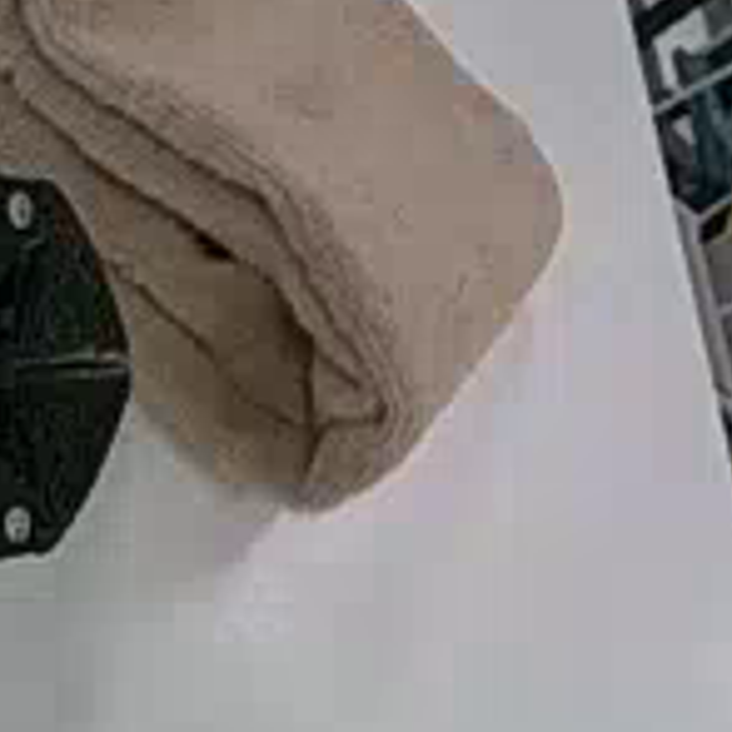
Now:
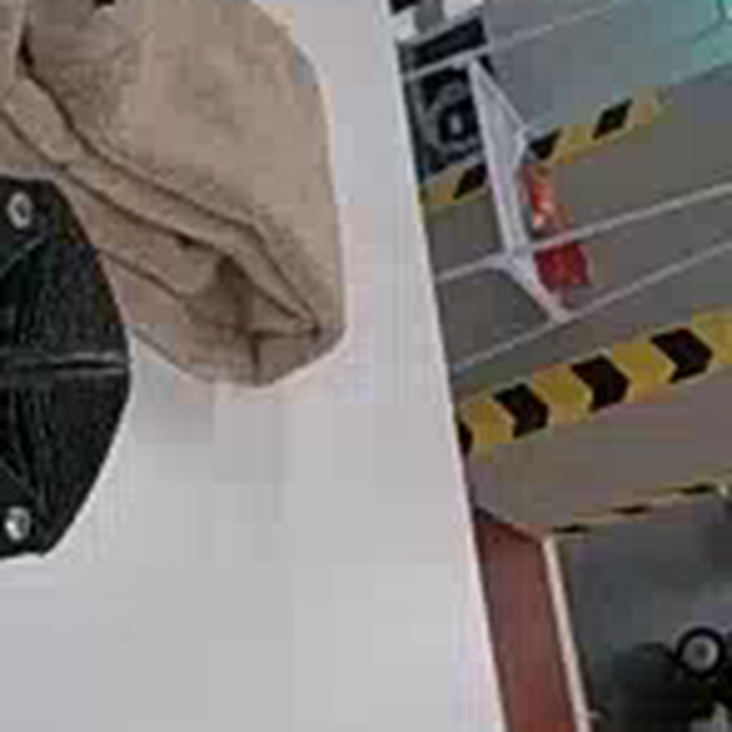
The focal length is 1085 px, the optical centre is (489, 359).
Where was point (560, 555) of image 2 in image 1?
out of view
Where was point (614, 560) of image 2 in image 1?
out of view
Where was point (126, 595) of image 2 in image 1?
out of view
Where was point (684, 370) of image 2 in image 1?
out of view
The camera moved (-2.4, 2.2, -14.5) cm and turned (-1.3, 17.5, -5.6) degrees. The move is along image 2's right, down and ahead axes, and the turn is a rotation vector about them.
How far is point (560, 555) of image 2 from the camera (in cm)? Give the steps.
In image 1: out of view, so can't triangulate
Depth by eye ≈ 335.1 cm
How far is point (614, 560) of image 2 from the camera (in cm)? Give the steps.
In image 1: out of view, so can't triangulate
Depth by eye ≈ 390.5 cm
